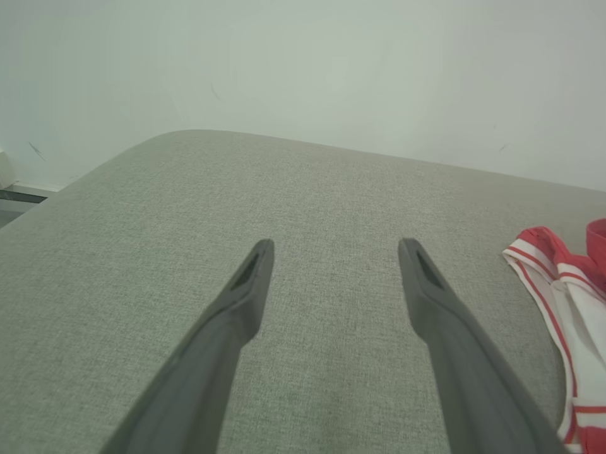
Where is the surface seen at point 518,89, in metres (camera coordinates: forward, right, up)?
(0.521, 0.393, 0.253)

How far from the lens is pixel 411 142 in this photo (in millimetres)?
607

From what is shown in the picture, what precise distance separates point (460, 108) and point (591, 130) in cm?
26.1

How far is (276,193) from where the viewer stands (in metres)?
0.32

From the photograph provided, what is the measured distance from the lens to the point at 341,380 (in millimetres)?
174

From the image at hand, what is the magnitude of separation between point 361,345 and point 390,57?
1.732 ft

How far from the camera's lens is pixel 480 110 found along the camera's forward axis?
55.1cm

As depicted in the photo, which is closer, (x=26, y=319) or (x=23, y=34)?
(x=26, y=319)

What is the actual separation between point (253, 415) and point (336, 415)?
1.77 inches

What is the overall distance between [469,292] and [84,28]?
770mm

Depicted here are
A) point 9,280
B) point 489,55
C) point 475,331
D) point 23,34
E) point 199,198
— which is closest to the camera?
point 475,331

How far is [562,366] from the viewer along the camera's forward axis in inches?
6.93

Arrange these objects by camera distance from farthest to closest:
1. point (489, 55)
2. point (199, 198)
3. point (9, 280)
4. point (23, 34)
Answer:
point (23, 34)
point (489, 55)
point (199, 198)
point (9, 280)

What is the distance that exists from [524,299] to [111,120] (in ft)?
2.60

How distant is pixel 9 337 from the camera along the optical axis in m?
0.19

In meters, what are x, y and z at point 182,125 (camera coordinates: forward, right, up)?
(0.665, -0.250, 0.212)

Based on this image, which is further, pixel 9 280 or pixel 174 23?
pixel 174 23

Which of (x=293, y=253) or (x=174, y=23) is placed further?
(x=174, y=23)

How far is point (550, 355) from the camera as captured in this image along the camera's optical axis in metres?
0.18

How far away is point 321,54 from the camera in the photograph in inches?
21.83

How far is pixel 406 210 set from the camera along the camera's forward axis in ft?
1.00

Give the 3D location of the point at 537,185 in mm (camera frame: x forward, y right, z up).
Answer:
(407, 338, 61)

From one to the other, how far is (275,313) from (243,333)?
4.92 inches
